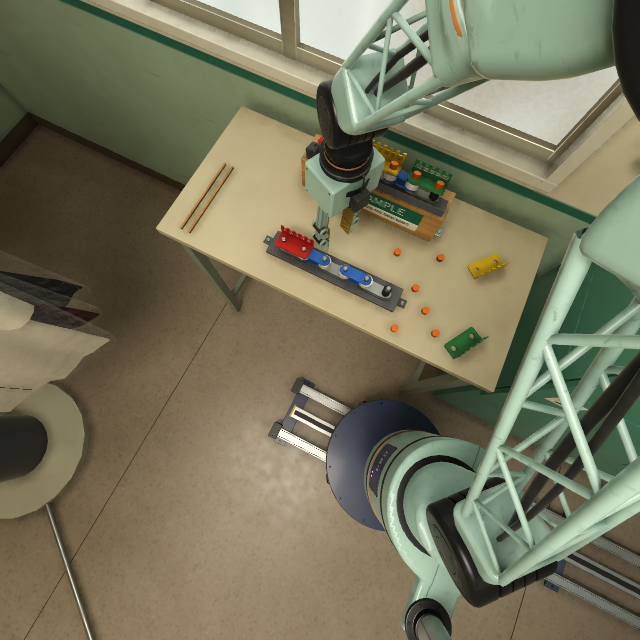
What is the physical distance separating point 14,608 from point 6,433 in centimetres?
75.8

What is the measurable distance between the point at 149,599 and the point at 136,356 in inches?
41.56

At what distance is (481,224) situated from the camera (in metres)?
0.965

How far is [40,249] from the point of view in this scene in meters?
1.831

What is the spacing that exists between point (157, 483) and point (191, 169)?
4.915 ft

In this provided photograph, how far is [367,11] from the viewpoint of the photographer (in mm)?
743

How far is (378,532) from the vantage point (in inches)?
59.76

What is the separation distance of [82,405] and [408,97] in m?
1.917

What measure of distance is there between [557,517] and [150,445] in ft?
6.183

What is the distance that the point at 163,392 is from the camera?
1.653m

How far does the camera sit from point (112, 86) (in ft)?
4.399

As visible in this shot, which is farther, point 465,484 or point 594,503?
point 465,484

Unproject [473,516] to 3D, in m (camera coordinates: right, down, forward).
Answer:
(0.212, 0.271, 0.466)

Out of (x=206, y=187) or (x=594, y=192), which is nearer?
(x=594, y=192)

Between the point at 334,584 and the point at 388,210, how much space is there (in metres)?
1.548

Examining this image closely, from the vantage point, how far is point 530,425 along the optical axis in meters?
1.317

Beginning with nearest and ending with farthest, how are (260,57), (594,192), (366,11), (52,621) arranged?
(366,11), (594,192), (260,57), (52,621)

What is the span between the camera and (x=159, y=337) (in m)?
1.722

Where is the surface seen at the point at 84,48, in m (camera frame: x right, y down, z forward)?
(-0.843, -0.972, 1.210)

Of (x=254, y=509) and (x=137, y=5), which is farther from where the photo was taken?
(x=254, y=509)

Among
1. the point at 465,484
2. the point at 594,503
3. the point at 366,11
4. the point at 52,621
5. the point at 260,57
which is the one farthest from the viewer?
the point at 52,621

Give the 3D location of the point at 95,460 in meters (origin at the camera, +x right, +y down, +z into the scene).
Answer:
(-1.042, 0.652, 1.570)

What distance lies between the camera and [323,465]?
158.4 centimetres
